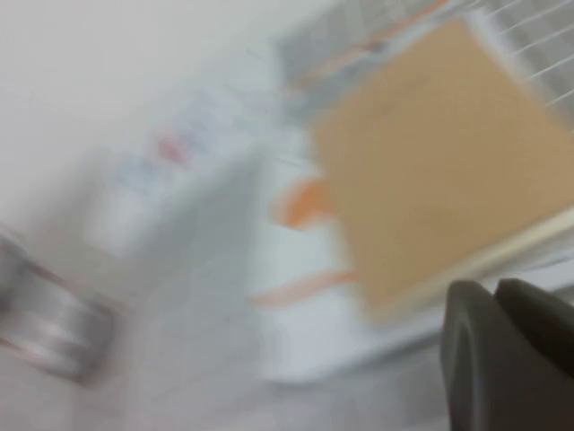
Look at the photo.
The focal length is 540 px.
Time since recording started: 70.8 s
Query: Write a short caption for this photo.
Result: A blurry wrist-camera view of a tan rectangular object on a pale surface.
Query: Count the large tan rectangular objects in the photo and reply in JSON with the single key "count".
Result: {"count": 1}
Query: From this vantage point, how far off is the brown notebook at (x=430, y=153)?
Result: I'd say 31.3 cm.
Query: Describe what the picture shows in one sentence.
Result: The blurry picture shows a flat tan rectangle beside white and orange patches on a light grey surface, with a dark gripper at the bottom right edge.
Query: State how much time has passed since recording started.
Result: 70.8 s have passed since recording started.
